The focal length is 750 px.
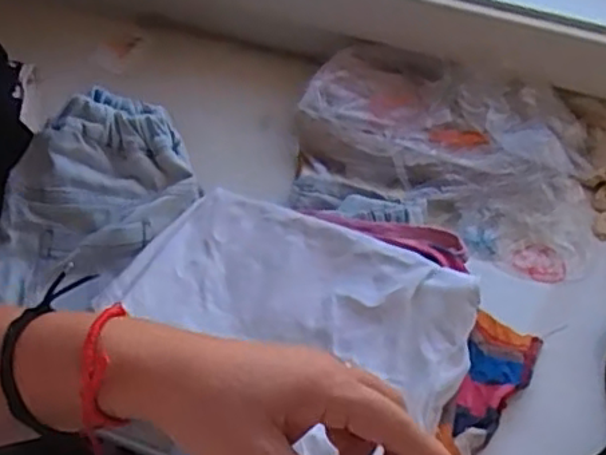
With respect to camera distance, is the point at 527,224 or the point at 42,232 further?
the point at 527,224

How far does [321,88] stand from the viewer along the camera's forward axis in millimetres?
724

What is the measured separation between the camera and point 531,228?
2.141 ft

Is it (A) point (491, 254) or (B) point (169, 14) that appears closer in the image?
(A) point (491, 254)

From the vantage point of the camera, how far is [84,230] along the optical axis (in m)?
0.589

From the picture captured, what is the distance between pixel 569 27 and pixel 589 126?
0.097 m

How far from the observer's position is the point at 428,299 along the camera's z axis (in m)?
0.551

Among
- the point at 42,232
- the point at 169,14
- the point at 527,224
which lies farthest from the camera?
the point at 169,14

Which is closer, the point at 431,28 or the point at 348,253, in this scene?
the point at 348,253

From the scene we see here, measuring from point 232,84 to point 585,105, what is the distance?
356mm

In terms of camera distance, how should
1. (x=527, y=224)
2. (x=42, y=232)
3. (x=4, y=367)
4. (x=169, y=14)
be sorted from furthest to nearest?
1. (x=169, y=14)
2. (x=527, y=224)
3. (x=42, y=232)
4. (x=4, y=367)

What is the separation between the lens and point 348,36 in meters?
0.729

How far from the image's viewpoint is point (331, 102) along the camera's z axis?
0.715 m

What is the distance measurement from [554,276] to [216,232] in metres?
0.293

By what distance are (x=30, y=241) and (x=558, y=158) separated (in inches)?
17.71

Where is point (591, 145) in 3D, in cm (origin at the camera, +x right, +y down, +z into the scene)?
(27.0, -7.7, 69.5)

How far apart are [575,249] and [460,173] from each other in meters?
0.119

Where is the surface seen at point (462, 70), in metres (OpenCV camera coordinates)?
(0.146, -0.144, 0.683)

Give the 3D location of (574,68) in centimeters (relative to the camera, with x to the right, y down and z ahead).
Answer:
(23.9, -14.0, 65.5)

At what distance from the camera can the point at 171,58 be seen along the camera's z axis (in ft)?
2.704

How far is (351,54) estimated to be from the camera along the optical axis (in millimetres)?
722

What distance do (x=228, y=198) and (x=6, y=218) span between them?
178mm

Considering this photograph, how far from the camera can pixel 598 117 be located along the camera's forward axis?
0.682 metres
